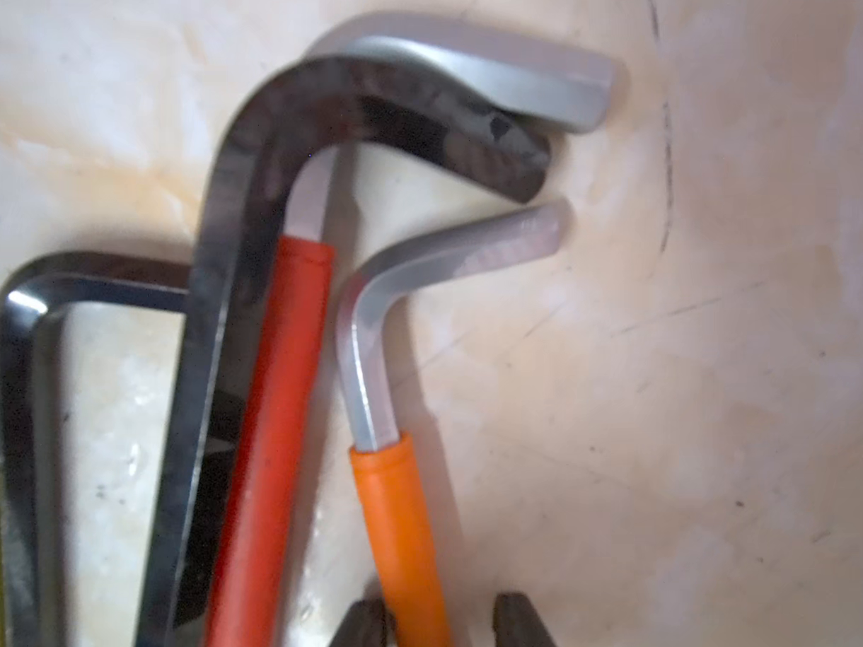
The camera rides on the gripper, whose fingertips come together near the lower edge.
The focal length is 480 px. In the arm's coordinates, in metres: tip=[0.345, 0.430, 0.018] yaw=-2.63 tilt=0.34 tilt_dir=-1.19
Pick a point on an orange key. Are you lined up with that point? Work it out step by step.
Orange key: at (402, 526)
Where the gripper would land: (455, 642)
Offset right in the picture ≈ -0.010 m
Offset up in the picture ≈ 0.025 m
Picture right, in the arm's axes = (cos(yaw), sin(yaw)) = (cos(-2.63), sin(-2.63)) = (-0.872, -0.490)
Picture up, in the arm's axes = (-sin(yaw), cos(yaw)) = (0.490, -0.872)
Move = offset right × picture right + offset up × picture up = -0.010 × (-0.872, -0.490) + 0.025 × (0.490, -0.872) = (0.021, -0.017) m
Goal = tip + move = (0.345, 0.430) + (0.021, -0.017) = (0.366, 0.413) m
Distance to move = √(0.021² + (-0.017)²) = 0.027 m
Lined up (within 0.02 m)? 0.027 ≥ 0.02, so no
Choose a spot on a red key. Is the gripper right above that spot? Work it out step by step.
Red key: at (264, 462)
Where the gripper would land: (455, 642)
Offset right in the picture ≈ -0.033 m
Offset up in the picture ≈ 0.038 m
Picture right, in the arm's axes = (cos(yaw), sin(yaw)) = (cos(-2.63), sin(-2.63)) = (-0.872, -0.490)
Picture up, in the arm's axes = (-sin(yaw), cos(yaw)) = (0.490, -0.872)
Move = offset right × picture right + offset up × picture up = -0.033 × (-0.872, -0.490) + 0.038 × (0.490, -0.872) = (0.047, -0.017) m
Goal = tip + move = (0.345, 0.430) + (0.047, -0.017) = (0.392, 0.413) m
Distance to move = √(0.047² + (-0.017)²) = 0.050 m
Lined up (within 0.02 m)? 0.050 ≥ 0.02, so no
